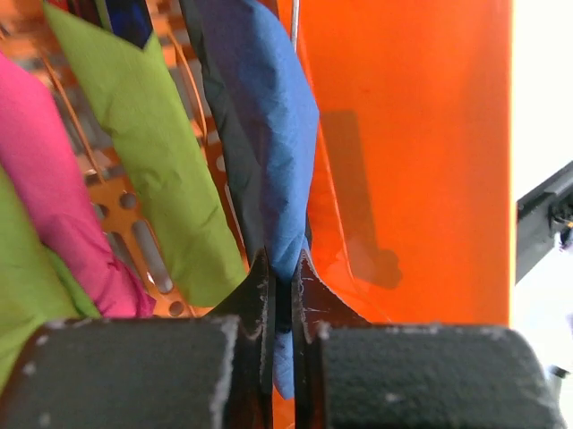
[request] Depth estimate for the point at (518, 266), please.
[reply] Estimated at 0.601m.
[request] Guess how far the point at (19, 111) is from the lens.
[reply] It's roughly 0.136m from the lens.
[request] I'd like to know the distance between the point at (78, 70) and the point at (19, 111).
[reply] 0.036m
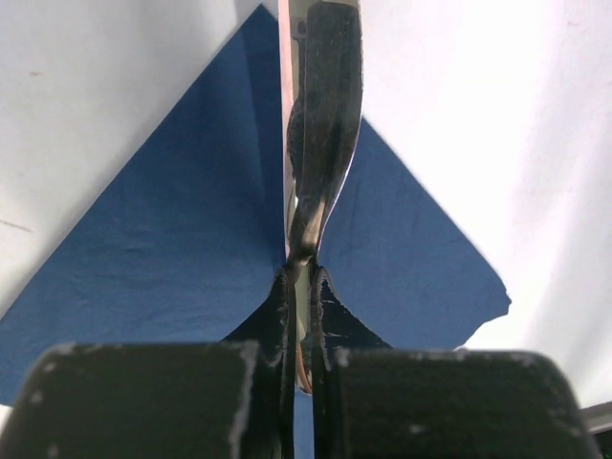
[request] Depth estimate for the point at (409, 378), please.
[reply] Estimated at 0.033m.
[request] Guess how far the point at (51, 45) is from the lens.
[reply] It's roughly 0.107m from the lens.
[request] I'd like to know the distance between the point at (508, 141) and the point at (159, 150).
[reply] 0.140m
